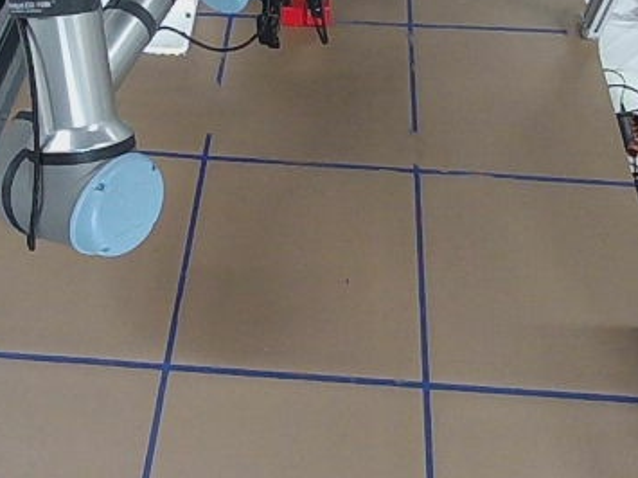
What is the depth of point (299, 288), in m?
1.10
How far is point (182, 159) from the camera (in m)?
1.25
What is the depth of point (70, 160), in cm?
68.3
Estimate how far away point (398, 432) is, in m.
0.97
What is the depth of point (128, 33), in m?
0.90
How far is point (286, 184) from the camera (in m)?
1.22
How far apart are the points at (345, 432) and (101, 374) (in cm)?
37.9
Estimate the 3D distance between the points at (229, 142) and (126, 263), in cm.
30.4
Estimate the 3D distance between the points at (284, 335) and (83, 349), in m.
0.32
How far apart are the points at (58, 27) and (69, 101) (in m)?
0.07
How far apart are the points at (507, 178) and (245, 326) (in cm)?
55.5
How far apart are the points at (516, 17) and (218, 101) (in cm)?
70.1
